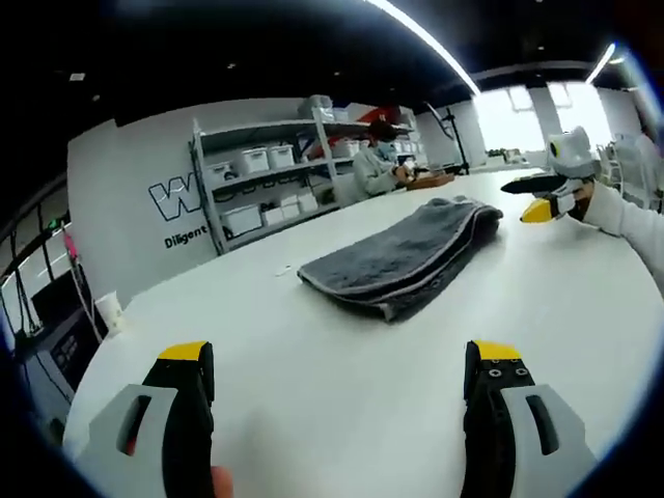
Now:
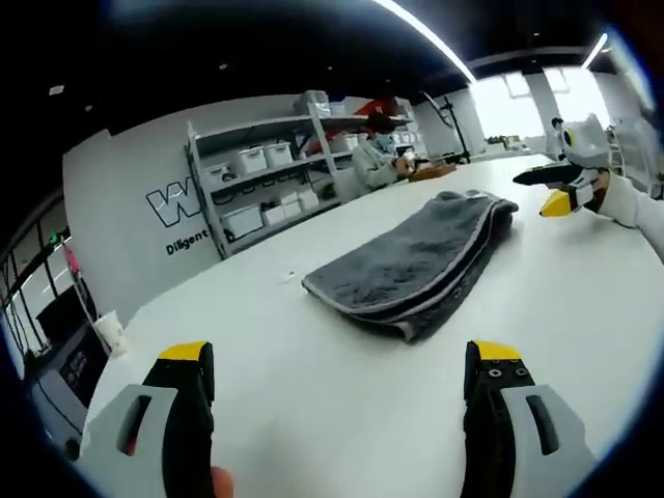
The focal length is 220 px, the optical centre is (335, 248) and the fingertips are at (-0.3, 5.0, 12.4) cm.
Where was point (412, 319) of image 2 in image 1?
[392, 301]
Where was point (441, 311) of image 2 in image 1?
[420, 297]
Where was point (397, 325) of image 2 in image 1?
[379, 306]
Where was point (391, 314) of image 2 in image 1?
[373, 296]
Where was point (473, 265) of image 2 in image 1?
[453, 261]
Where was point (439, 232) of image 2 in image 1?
[425, 233]
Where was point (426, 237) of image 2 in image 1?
[413, 236]
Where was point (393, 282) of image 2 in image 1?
[379, 272]
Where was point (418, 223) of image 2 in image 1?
[408, 225]
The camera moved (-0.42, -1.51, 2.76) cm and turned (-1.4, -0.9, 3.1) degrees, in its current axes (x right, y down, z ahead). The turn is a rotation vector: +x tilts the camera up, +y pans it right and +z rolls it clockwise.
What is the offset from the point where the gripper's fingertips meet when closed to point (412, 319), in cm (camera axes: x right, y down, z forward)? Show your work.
In image 1: (392, 301)
Lens distortion: too large to triangulate
Depth ≈ 15.3 cm
Right of the camera ≈ 5.8 cm
Down from the camera ≈ 5.4 cm
From the fingertips = (right, down, depth) − fingertips = (5.8, 5.4, 15.3) − (-0.3, 5.0, 12.4) = (6.1, 0.4, 2.9) cm
Is that point where the fingertips would close? no
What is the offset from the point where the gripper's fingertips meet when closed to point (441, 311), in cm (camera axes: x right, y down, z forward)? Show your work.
In image 1: (420, 297)
Lens distortion: too large to triangulate
Depth ≈ 15.9 cm
Right of the camera ≈ 8.6 cm
Down from the camera ≈ 5.2 cm
From the fingertips = (right, down, depth) − fingertips = (8.6, 5.2, 15.9) − (-0.3, 5.0, 12.4) = (8.9, 0.2, 3.5) cm
Is that point where the fingertips would close? no
